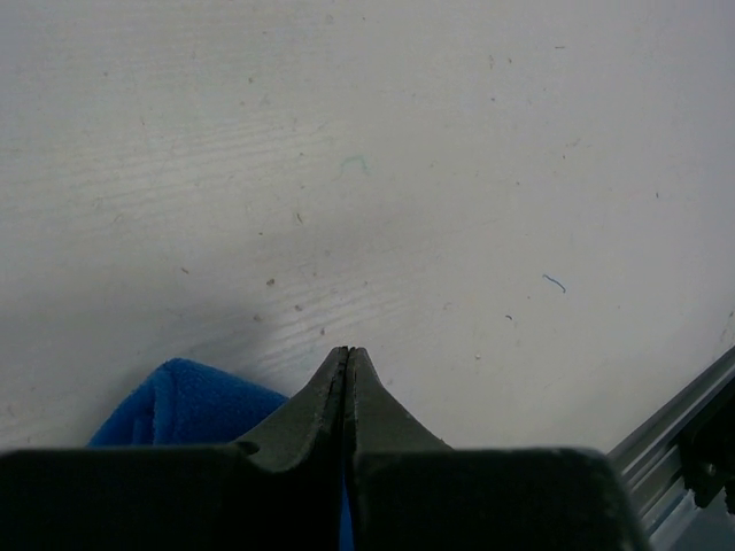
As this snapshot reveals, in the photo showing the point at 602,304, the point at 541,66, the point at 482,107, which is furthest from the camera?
the point at 602,304

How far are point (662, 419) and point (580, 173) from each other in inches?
8.37

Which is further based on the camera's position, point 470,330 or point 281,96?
point 470,330

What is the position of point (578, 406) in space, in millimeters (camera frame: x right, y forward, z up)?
(134, 294, -84)

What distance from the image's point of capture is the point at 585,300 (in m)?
0.29

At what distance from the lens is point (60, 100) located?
144 millimetres

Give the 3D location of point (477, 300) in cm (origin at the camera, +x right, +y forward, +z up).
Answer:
(5.5, 24.2, -1.1)

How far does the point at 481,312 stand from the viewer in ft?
0.80

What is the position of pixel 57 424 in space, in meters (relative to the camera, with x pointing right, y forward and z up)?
(-0.105, 0.146, -0.048)

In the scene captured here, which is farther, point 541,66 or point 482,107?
point 541,66

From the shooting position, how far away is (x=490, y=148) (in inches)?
9.60

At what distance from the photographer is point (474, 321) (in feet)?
0.79

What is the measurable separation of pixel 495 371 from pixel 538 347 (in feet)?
0.12

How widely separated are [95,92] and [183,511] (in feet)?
0.54

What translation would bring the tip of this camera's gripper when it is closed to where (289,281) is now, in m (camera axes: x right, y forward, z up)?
(-0.027, 0.039, 0.023)

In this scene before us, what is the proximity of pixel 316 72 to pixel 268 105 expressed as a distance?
0.03m

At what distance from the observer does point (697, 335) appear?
0.38 metres

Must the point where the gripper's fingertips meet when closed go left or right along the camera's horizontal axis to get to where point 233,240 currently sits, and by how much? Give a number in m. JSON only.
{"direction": "left", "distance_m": 0.047}

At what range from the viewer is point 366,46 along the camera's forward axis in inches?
7.93

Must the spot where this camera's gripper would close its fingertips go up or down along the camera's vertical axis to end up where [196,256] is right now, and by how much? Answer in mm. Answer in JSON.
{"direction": "up", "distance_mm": 33}

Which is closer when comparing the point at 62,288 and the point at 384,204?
the point at 62,288

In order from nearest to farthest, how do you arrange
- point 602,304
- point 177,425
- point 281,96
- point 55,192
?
point 177,425, point 55,192, point 281,96, point 602,304

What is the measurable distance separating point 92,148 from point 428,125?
14.5cm

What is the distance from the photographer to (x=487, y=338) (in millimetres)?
248

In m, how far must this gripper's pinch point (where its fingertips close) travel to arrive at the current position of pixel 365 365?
0.03

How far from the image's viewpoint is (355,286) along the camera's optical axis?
203 mm

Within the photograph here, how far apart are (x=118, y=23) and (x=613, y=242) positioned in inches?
11.97
